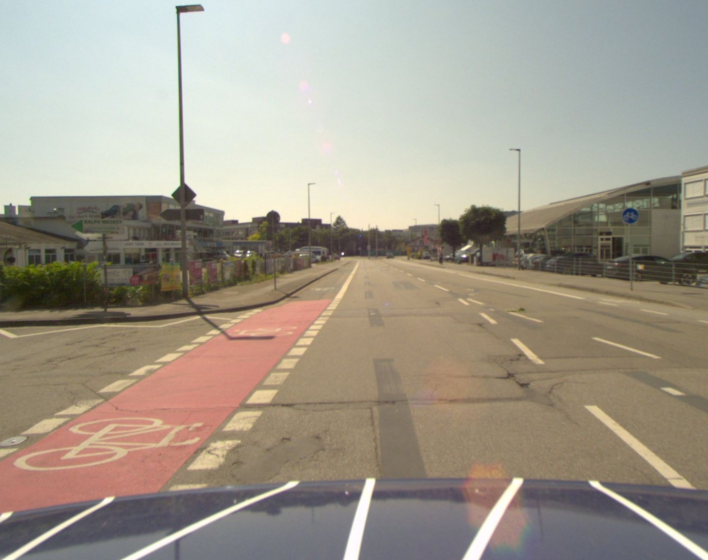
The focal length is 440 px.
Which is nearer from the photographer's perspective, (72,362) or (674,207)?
(72,362)

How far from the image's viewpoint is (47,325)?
33.6 ft

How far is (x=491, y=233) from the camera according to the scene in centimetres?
4646

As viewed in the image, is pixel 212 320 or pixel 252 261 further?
pixel 252 261

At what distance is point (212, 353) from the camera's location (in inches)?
294

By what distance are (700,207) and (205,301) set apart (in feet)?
142

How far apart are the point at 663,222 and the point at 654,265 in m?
37.8

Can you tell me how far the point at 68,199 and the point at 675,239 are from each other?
3229 inches

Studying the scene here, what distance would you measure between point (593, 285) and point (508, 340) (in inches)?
528

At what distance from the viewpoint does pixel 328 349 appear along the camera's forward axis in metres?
7.44

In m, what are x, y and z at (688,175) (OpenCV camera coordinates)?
(31.07, -9.65, 38.79)

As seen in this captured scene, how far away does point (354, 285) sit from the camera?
21841 mm

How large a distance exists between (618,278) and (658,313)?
40.1 feet

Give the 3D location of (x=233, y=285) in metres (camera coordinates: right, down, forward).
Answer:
(-5.30, 0.20, 19.52)

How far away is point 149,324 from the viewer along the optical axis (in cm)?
1065

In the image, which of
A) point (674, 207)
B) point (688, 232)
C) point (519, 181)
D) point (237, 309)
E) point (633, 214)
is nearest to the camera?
point (237, 309)

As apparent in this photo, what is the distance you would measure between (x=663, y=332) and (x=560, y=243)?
70.6 metres

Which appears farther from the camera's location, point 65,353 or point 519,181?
point 519,181

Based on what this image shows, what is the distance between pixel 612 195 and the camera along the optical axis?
47.5 m

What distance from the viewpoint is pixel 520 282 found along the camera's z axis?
903 inches

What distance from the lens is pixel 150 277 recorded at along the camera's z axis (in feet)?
41.6

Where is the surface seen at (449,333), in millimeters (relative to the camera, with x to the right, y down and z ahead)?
(1930, 1060, 8720)

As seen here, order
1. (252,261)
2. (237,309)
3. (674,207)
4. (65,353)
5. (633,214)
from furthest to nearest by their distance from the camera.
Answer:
(674,207) → (252,261) → (633,214) → (237,309) → (65,353)
